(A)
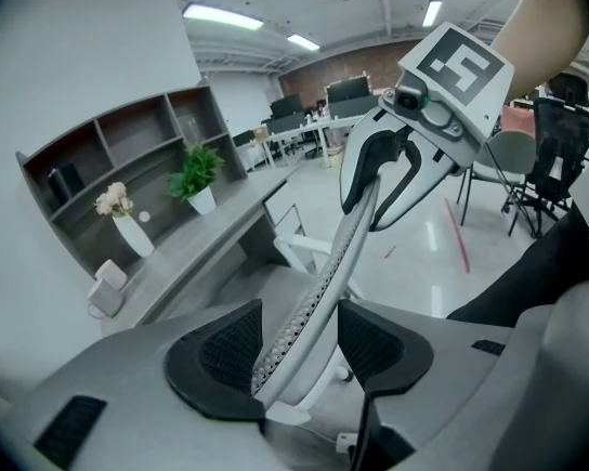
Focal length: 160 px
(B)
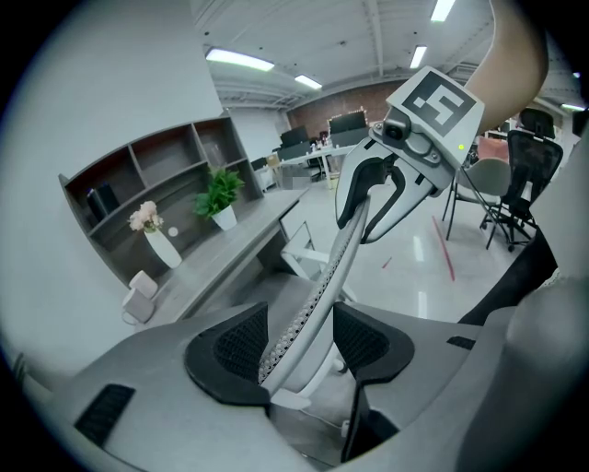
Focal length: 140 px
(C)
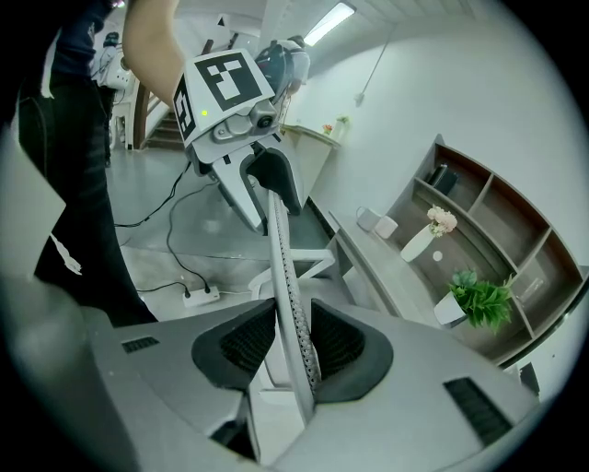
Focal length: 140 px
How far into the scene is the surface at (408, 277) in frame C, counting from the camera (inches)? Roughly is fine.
18 inches
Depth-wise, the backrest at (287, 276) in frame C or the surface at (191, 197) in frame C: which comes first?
the backrest at (287, 276) in frame C
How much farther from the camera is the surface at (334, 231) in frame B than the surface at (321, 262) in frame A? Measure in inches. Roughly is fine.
17 inches
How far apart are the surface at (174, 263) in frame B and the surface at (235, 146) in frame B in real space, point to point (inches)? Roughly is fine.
30 inches
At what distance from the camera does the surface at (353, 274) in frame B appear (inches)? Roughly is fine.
43 inches
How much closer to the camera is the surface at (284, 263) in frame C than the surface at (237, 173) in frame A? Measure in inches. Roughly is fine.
32 inches
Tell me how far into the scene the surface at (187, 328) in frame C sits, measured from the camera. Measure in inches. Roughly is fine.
2 inches
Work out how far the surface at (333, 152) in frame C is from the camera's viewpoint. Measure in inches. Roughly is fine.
55 inches
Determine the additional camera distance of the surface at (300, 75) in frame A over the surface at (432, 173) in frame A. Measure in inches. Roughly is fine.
146 inches
